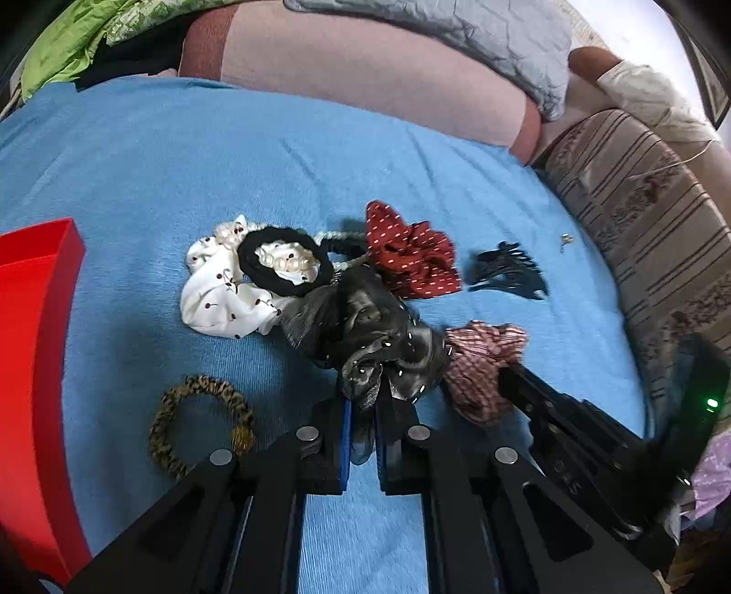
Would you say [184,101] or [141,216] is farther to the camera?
[184,101]

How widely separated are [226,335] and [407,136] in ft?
1.283

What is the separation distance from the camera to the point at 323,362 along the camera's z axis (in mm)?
118

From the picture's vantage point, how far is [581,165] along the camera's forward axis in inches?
17.38

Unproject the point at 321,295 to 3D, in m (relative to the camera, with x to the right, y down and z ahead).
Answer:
(-0.018, -0.004, 0.122)

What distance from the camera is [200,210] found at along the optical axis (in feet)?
0.614

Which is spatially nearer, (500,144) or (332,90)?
(332,90)

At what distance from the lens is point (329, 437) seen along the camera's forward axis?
0.257ft

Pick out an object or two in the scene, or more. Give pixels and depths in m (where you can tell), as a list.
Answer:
- white scrunchie (219, 297): 0.136 m
- leopard-print hair tie (201, 425)
- black hair tie (283, 265)
- blue blanket (183, 160): 0.205 m
- black sheer scrunchie (361, 329): 0.107 m
- red tray (32, 320)

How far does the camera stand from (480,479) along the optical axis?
0.202 feet

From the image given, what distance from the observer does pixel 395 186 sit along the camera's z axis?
0.942ft

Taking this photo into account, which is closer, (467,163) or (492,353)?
(492,353)

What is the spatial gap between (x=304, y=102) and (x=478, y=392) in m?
0.437

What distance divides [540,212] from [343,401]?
49.9 centimetres

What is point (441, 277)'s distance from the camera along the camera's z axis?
0.683 ft

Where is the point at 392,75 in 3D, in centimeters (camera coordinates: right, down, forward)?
(5.1, -40.5, 37.1)

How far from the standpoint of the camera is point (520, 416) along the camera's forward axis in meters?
0.195

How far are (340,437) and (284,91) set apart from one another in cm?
51.5
